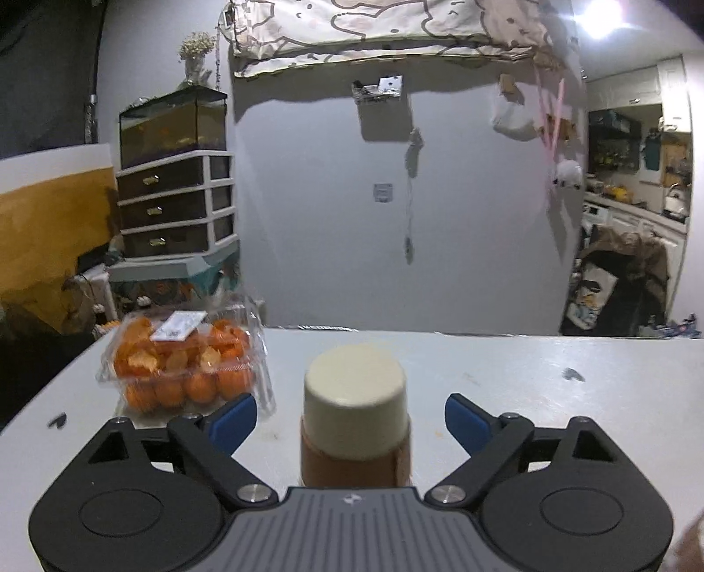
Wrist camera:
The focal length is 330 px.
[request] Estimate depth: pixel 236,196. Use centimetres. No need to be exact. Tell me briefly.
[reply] From where the picture was taken, pixel 236,196 is about 97 centimetres away.
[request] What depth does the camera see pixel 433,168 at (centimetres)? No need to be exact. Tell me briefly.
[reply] The distance between the lens and pixel 433,168 is 87 centimetres.
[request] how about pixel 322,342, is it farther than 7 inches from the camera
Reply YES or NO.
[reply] YES
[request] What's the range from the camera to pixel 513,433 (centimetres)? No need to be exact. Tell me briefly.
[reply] The z-distance from the camera to pixel 513,433 is 8 centimetres.
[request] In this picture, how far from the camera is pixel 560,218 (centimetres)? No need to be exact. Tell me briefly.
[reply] Pixel 560,218 appears at a camera distance of 87 centimetres.
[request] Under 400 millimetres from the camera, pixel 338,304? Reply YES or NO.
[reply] NO
